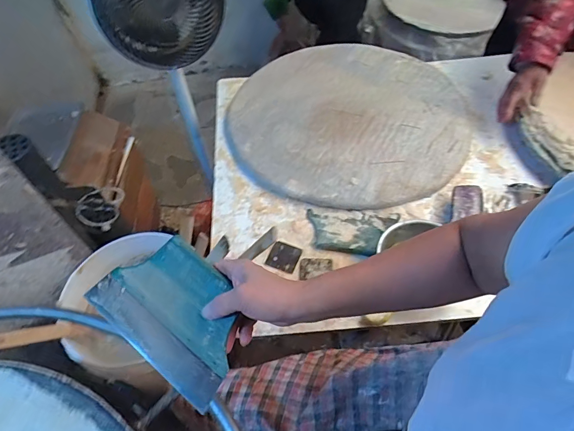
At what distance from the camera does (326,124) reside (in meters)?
0.973

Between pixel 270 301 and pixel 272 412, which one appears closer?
pixel 270 301

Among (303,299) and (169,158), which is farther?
(169,158)

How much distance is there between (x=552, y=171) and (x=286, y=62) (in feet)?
2.461

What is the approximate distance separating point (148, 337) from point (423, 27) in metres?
1.791

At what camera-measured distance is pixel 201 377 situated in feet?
1.346

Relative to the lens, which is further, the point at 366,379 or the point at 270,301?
the point at 366,379

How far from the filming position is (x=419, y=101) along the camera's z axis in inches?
39.88

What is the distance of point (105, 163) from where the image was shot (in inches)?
49.50

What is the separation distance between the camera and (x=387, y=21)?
5.960ft

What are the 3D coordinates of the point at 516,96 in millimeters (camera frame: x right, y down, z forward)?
(533, -277, 882)

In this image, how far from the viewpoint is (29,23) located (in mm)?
1618

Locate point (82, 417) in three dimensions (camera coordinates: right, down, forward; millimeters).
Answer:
(-243, 240, 452)

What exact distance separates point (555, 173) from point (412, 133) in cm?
31.8

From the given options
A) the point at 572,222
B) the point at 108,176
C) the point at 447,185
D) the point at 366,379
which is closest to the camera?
the point at 572,222

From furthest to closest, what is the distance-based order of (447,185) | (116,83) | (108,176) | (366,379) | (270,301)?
(116,83)
(108,176)
(447,185)
(366,379)
(270,301)

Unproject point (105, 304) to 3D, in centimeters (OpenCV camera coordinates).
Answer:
(-21.6, 10.6, 45.3)

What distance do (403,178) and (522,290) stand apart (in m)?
0.599

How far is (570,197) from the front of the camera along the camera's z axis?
26.0 cm

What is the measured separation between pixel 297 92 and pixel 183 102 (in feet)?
1.258

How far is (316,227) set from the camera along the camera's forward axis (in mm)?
812

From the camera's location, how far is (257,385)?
56.8cm

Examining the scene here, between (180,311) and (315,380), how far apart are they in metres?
0.245
